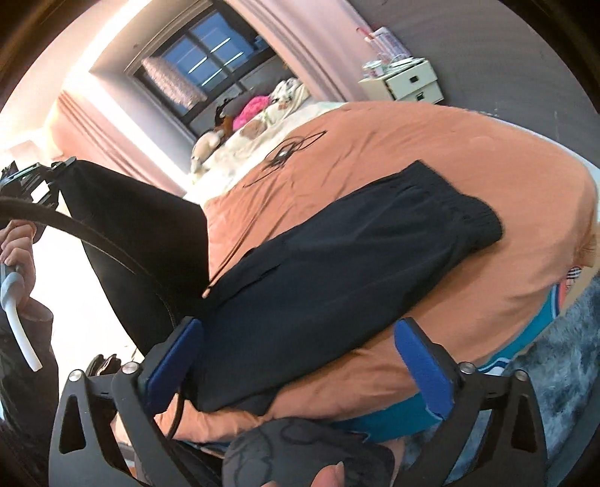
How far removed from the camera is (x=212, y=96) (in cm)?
193.3

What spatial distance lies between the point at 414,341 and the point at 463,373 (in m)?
0.030

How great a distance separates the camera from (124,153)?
1318 millimetres

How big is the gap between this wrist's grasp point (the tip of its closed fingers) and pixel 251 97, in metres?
1.972

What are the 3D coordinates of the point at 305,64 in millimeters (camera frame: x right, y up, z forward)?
(67, 1248, 1196)

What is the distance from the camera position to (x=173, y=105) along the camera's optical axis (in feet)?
6.236

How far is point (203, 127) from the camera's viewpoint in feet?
6.924

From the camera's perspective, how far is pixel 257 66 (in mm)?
1808

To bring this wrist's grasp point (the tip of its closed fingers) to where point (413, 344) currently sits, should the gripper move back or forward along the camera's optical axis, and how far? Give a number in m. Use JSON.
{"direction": "back", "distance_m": 0.043}

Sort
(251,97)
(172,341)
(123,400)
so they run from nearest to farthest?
(123,400) < (172,341) < (251,97)

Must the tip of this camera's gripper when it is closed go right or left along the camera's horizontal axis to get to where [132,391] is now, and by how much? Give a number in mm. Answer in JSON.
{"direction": "left", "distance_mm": 52}

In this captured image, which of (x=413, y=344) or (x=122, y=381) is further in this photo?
(x=413, y=344)

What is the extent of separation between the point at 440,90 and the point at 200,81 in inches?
86.22

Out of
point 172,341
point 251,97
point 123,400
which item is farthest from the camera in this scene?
point 251,97

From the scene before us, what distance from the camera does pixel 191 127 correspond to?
82.15 inches

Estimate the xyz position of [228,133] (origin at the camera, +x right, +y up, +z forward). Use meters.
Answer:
(-0.545, 0.955, 1.671)

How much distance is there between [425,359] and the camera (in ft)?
0.241

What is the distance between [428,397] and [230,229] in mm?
697

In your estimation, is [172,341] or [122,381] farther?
[172,341]

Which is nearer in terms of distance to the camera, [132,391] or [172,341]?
[132,391]

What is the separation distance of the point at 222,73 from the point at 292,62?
110.8cm

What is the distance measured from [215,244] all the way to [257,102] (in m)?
1.410

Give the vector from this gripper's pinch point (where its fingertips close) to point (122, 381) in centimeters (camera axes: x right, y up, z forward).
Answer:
(-5.9, -0.7, -7.6)

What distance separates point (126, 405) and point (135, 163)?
1.942m

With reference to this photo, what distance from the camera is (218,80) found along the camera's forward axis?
1.835 meters

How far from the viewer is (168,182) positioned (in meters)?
1.579

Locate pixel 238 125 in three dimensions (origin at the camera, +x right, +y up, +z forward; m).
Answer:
(-0.449, 0.992, 1.607)
